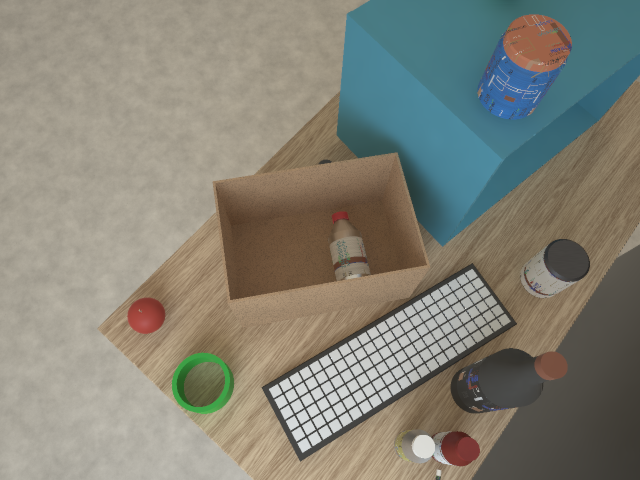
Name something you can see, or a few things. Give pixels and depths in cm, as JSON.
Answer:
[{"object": "bottle", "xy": [414, 446], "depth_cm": 68.9}]

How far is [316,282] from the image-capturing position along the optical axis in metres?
0.902

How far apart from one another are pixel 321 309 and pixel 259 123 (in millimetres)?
1246

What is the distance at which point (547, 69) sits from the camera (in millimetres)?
576

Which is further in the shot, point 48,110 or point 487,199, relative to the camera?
point 48,110

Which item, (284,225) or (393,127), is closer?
(393,127)

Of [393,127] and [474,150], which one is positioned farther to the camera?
[393,127]

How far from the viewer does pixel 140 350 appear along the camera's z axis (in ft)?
2.802

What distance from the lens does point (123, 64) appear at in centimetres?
203.0

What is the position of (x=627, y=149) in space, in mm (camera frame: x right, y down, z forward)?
(628, -185, 1022)

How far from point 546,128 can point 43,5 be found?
83.98 inches

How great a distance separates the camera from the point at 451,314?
870 mm

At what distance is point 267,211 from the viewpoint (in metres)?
0.914

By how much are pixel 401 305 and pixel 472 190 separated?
0.811 feet

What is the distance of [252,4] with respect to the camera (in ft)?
7.095

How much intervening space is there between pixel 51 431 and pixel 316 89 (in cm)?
150.7

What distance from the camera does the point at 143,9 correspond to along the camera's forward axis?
2.141 metres

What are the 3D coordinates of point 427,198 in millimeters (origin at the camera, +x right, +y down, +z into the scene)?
(187, -72, 869)
